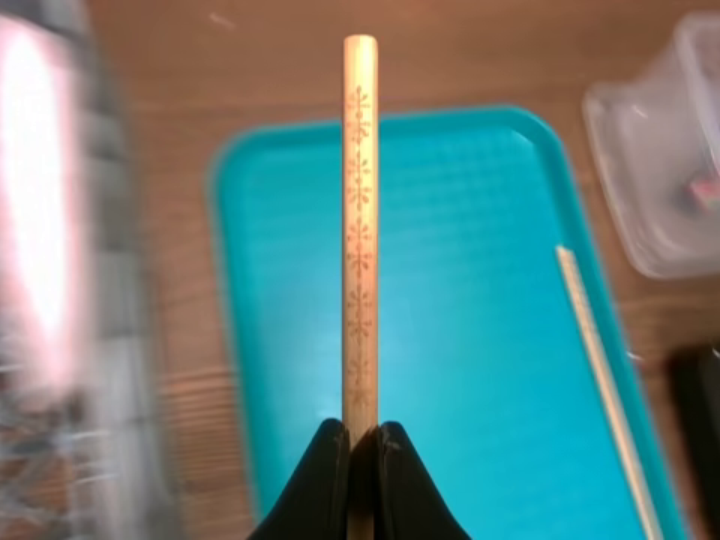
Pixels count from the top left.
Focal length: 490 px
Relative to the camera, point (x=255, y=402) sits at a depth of 341 mm.
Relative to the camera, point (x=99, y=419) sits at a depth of 307 mm.
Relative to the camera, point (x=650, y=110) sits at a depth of 452 mm.
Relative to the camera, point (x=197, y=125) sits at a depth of 393 mm.
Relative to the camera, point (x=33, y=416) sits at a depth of 309 mm.
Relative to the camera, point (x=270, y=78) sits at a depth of 416 mm.
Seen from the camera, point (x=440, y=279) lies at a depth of 394 mm.
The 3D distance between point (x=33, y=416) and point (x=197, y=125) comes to 240 mm.
